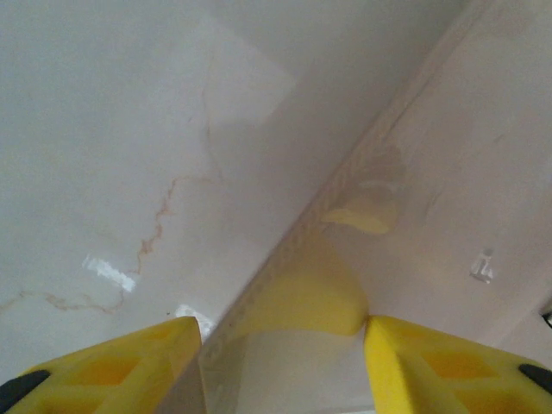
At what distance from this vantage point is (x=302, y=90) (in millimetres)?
183

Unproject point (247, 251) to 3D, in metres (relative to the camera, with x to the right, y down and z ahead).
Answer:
(-0.016, 0.026, 0.195)

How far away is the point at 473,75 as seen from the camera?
0.636ft

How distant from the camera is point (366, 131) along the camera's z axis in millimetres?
192

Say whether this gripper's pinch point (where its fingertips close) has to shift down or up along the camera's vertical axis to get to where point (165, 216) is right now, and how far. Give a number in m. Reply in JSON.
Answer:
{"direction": "up", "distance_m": 0.029}

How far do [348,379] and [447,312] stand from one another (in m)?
0.08

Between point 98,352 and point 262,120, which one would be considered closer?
point 98,352

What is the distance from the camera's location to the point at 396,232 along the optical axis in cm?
20.8

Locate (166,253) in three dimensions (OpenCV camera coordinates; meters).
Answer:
(-0.061, 0.026, 0.190)

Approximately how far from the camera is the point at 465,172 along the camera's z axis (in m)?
0.20

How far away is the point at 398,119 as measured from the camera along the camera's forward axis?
0.633 ft

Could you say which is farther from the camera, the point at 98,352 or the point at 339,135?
the point at 339,135

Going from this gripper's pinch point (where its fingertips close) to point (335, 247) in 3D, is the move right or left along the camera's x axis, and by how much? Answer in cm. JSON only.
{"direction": "right", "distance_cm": 3.5}

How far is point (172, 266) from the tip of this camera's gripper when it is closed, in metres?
0.12

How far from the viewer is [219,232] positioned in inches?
7.53

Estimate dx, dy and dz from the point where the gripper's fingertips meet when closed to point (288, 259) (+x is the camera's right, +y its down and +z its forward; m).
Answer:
(0.006, -0.002, 0.121)

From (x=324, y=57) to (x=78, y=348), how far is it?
8.41 inches

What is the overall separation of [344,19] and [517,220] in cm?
16.3

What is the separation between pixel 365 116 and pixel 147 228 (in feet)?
0.45

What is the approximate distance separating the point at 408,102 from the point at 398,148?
27 mm

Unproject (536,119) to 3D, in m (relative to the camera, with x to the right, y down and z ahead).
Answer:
(0.158, -0.053, 0.203)

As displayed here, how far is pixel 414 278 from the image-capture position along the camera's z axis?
0.698 feet

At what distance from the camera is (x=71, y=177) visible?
176 mm

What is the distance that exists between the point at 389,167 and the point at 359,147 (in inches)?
0.89

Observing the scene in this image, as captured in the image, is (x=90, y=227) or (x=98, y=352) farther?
(x=90, y=227)
